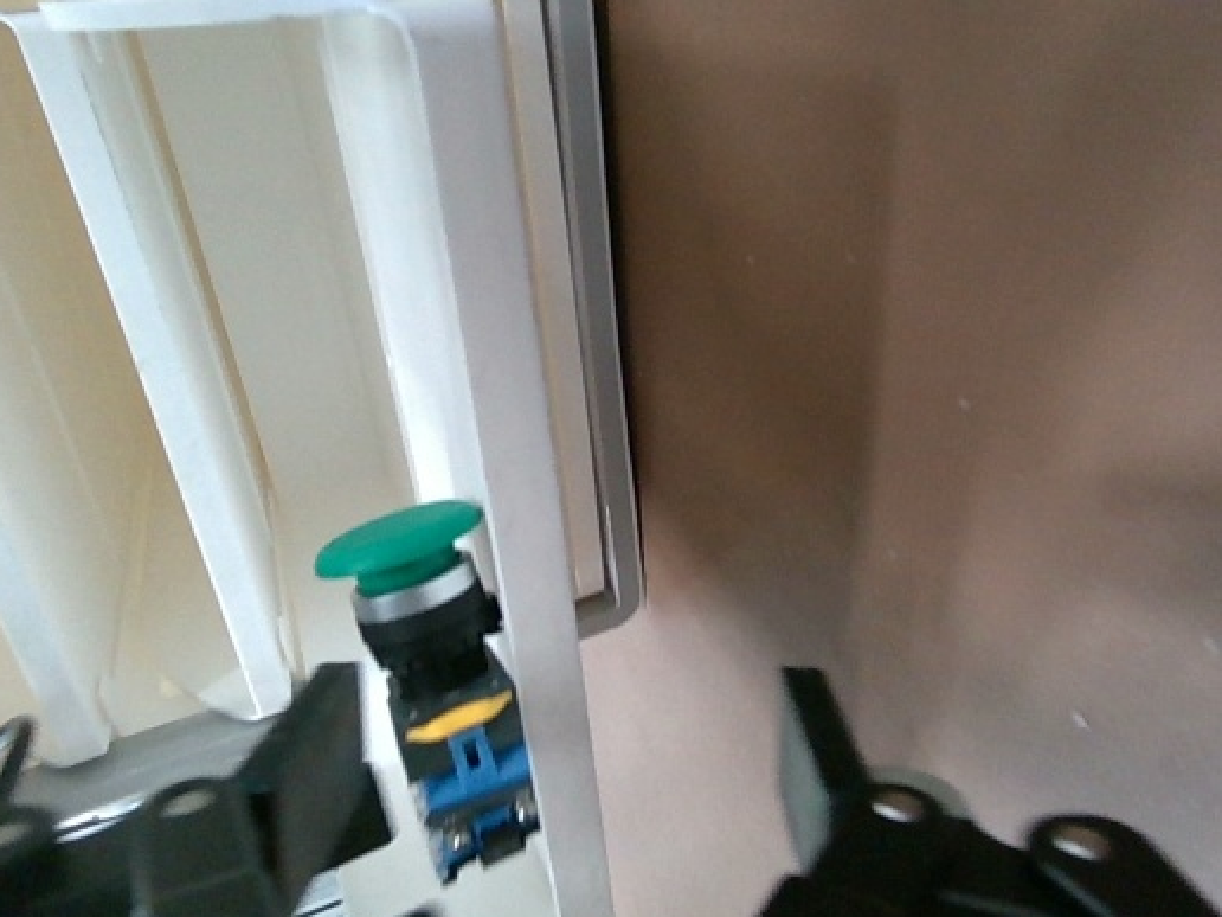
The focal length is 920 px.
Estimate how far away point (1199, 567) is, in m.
0.132
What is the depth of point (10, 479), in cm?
30.4
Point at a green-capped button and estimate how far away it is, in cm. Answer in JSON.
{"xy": [420, 626], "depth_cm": 20.8}
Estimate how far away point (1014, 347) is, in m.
0.158
